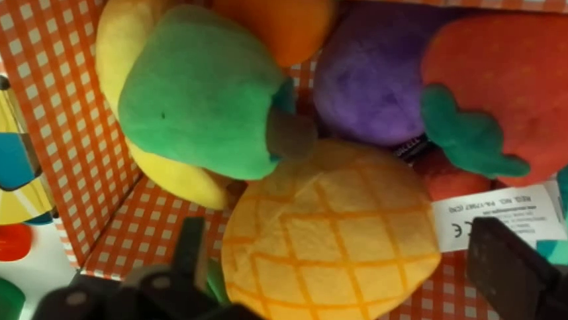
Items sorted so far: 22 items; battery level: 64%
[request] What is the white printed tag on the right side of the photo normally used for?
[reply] It is normally used to provide product and regulatory information.
[request] What is the Euclidean distance between the strawberry toy seen at (537,75) and the green toy seen at (206,95)?
[reply] roughly 0.101 metres
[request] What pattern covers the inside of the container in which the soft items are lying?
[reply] An orange-red and white checked pattern
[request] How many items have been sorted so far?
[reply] 22 items
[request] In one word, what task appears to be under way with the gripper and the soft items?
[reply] Picking
